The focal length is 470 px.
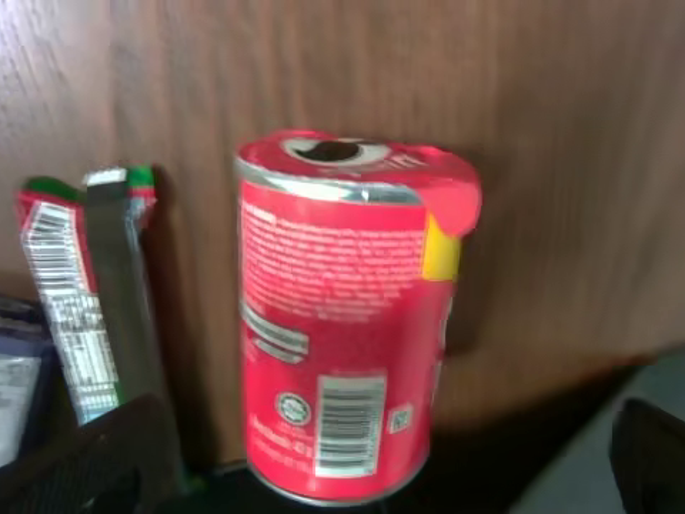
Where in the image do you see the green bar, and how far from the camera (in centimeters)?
[90, 291], 15.6 centimeters

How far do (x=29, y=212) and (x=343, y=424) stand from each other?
115mm

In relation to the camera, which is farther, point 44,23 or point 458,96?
point 458,96

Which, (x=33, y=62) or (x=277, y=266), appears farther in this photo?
(x=33, y=62)

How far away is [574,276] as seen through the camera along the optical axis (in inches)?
8.31

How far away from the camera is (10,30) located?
5.62 inches

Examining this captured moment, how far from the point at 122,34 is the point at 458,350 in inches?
7.04

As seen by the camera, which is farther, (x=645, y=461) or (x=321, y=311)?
(x=321, y=311)

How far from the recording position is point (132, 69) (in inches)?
5.93

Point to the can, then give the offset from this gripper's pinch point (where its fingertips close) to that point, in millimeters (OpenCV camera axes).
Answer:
[341,329], offset (-8, -15, 27)

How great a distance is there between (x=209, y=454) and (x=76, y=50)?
166 millimetres

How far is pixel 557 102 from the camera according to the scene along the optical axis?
17.7 cm

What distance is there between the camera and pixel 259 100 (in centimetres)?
16.0

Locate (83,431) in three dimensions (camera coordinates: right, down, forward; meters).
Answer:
(-0.042, 0.028, 0.079)

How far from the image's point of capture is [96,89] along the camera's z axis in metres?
0.152

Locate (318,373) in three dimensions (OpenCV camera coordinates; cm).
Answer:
(-0.6, 3.2, 12.7)

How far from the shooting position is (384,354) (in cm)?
12.6

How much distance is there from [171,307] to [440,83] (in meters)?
0.131

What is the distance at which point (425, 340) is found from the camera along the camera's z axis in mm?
130
